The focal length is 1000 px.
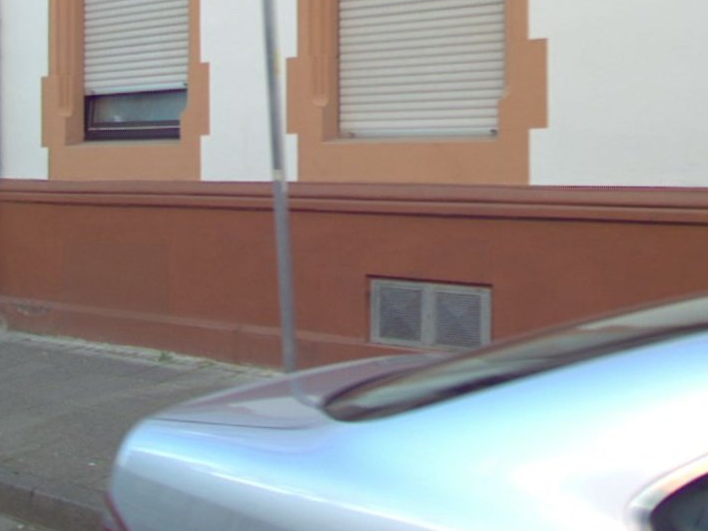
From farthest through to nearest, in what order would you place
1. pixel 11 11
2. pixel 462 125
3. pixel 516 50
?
pixel 11 11 → pixel 462 125 → pixel 516 50

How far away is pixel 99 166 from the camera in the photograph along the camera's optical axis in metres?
7.39

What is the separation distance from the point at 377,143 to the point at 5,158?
3492 millimetres

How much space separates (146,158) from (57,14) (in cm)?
147

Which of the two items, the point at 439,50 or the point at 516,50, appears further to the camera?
the point at 439,50

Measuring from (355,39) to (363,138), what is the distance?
0.66 m

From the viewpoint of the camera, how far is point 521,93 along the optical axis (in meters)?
5.66

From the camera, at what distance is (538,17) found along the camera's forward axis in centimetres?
554

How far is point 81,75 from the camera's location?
7.62 meters

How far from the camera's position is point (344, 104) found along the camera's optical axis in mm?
6482

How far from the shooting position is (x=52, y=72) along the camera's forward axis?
7.59 metres

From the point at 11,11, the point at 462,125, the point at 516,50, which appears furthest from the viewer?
the point at 11,11

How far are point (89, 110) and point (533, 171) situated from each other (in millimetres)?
3814

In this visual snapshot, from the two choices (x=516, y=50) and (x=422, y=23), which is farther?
(x=422, y=23)

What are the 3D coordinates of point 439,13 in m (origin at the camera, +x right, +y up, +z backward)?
(0.52, 1.50, -6.08)

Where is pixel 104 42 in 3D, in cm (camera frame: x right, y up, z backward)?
(-195, 168, -753)

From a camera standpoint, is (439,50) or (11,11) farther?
(11,11)

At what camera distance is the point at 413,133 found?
20.1 feet

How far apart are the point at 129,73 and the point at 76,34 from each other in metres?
0.59

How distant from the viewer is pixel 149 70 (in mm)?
7288

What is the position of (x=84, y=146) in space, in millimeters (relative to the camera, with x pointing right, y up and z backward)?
(-2065, 873, -7447)

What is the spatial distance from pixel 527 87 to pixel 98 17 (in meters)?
3.68

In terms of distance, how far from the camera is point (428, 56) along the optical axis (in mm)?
6123
